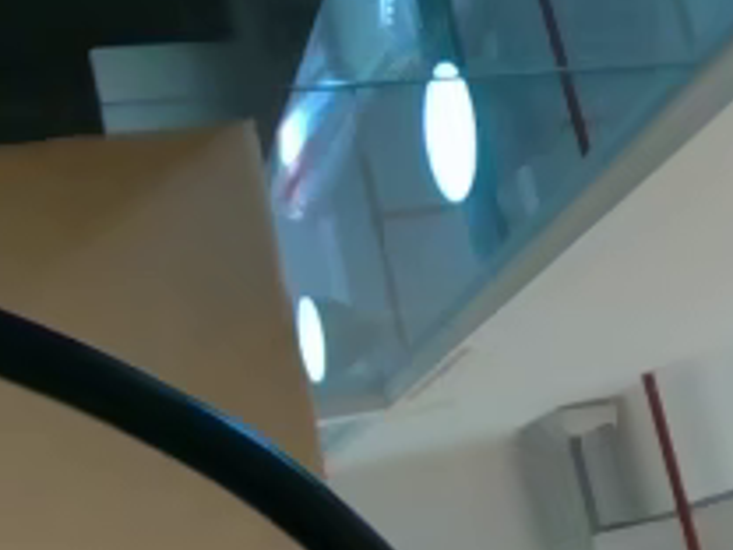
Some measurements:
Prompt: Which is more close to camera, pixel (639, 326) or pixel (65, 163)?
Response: pixel (65, 163)

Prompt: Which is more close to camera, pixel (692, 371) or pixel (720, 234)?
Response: pixel (720, 234)

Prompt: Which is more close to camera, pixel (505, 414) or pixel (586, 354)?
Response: pixel (586, 354)

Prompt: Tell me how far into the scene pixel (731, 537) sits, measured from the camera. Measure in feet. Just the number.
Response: 11.8

